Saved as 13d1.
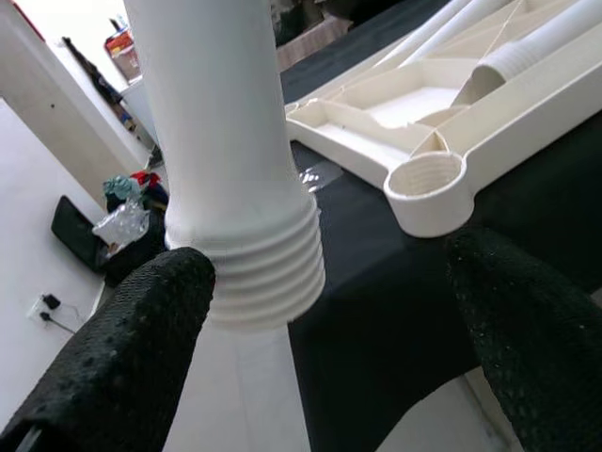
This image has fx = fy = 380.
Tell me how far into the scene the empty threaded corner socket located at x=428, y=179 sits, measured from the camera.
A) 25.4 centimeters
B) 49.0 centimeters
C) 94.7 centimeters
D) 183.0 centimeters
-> A
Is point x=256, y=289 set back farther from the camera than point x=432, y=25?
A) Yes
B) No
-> B
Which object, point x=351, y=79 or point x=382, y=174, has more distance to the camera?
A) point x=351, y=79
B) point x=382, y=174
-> A
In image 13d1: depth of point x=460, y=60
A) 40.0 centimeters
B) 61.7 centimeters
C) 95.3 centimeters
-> A
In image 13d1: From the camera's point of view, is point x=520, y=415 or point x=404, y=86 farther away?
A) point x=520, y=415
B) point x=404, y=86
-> B
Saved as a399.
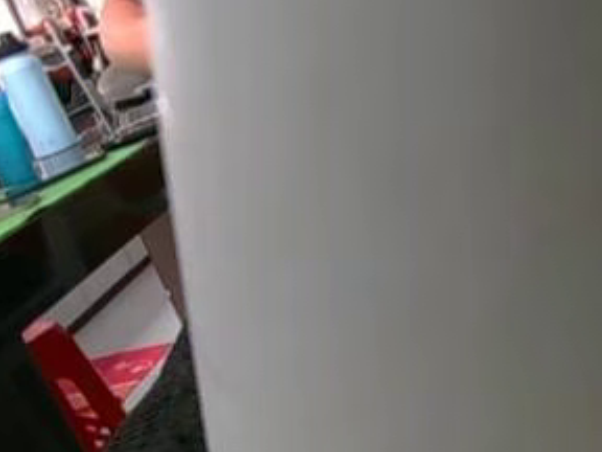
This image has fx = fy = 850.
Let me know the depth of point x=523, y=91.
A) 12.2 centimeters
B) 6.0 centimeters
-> B
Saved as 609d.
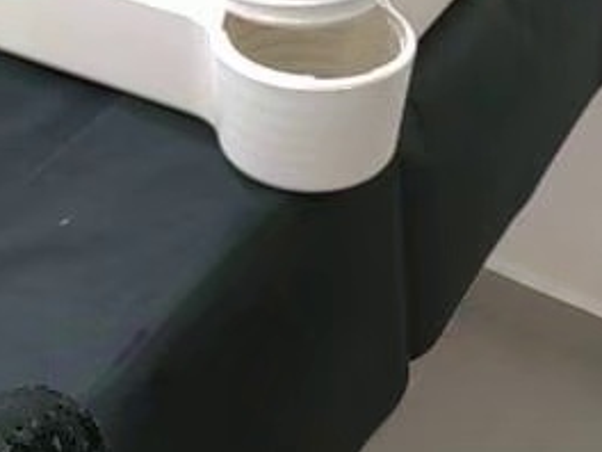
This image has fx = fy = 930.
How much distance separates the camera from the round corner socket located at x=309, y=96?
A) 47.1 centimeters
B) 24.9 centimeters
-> B
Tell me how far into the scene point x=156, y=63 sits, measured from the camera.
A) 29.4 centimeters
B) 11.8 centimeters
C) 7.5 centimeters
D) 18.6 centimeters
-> A
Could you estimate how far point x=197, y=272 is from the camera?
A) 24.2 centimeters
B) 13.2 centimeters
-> A
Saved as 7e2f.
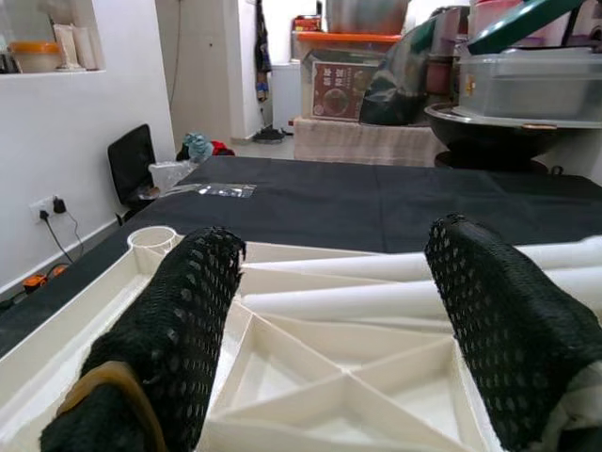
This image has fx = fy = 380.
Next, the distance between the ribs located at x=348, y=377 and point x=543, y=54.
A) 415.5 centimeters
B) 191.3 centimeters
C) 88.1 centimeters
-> C
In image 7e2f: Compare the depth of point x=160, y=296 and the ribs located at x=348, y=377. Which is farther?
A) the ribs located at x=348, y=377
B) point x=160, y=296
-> A
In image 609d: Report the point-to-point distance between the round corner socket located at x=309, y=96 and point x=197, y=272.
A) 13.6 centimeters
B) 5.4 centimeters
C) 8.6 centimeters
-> B
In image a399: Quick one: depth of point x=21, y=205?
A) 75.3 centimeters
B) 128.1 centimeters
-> B
